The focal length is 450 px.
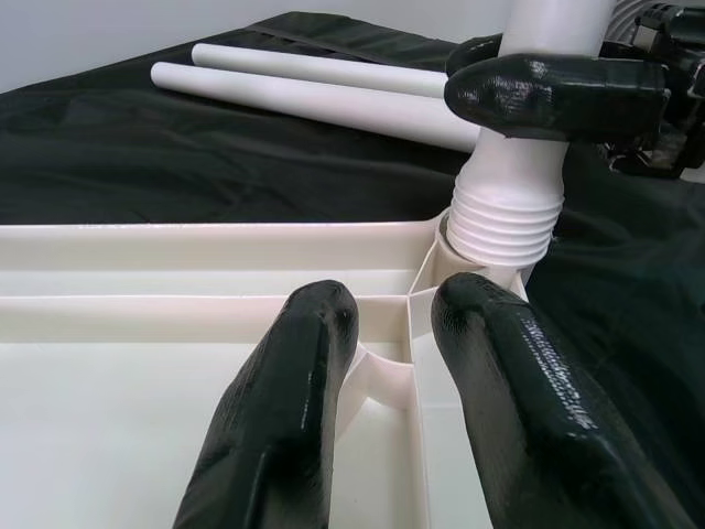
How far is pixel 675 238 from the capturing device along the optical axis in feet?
0.91

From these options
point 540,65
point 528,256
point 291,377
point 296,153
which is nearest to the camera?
point 291,377

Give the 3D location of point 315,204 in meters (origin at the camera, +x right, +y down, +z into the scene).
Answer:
(-0.027, -0.041, 0.305)

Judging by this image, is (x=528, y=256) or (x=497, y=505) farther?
(x=528, y=256)

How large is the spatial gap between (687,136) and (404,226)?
0.389 feet

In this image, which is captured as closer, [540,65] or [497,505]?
[497,505]

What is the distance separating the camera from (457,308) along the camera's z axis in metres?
0.09

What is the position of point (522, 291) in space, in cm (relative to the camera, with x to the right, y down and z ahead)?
(7.6, 1.2, 20.6)

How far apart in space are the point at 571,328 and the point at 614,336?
2.0cm

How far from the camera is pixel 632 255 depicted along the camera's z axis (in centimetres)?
26.7

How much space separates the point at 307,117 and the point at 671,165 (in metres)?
0.30

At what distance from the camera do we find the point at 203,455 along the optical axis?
0.06m

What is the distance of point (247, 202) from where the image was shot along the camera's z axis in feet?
1.01

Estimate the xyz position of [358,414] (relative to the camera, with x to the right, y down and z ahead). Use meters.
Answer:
(0.001, 0.061, 0.183)

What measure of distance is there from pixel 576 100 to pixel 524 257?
0.242ft

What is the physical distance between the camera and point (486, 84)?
0.15 meters

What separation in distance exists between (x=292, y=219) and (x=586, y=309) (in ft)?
0.59

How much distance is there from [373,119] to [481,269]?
198 mm

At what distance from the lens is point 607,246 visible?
0.898 ft

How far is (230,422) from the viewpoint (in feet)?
0.20

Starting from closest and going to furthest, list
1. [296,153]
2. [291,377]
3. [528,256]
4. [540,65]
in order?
1. [291,377]
2. [540,65]
3. [528,256]
4. [296,153]

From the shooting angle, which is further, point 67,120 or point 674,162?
point 67,120

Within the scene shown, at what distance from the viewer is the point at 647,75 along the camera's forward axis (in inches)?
5.49
